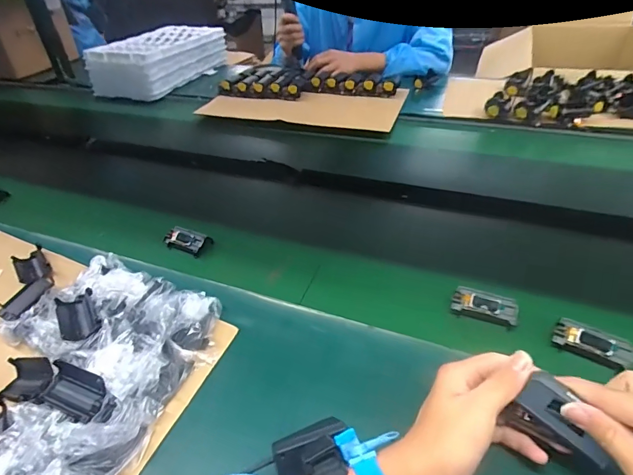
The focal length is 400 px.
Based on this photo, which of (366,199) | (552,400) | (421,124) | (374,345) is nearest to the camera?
(552,400)

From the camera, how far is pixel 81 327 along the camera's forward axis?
0.469 meters

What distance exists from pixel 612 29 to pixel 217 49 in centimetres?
133.9

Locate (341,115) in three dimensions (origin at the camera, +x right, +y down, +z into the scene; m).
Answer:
(0.059, -0.307, 1.005)

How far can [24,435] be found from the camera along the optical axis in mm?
369

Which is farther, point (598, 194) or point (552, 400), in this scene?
point (598, 194)

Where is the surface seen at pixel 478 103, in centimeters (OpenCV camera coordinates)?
(38.5, -32.3, 99.5)

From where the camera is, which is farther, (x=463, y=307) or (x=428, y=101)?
(x=428, y=101)

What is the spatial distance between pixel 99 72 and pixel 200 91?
1.033 feet

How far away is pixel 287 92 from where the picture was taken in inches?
41.39

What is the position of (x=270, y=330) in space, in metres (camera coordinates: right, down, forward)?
(-0.057, 0.114, 0.479)

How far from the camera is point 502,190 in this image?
1.114 meters

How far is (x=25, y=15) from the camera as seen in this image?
1.398 metres

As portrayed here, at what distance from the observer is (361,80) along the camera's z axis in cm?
108.4

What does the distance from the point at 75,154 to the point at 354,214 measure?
976 millimetres

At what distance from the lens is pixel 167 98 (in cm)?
122.5

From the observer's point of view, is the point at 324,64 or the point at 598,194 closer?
the point at 598,194

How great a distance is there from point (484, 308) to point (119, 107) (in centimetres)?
117.5

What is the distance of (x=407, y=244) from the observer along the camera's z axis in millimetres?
1191

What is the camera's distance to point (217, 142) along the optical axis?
120.3 centimetres

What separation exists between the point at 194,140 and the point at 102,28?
4.017 ft

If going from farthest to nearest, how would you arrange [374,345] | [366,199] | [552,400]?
[366,199] → [374,345] → [552,400]
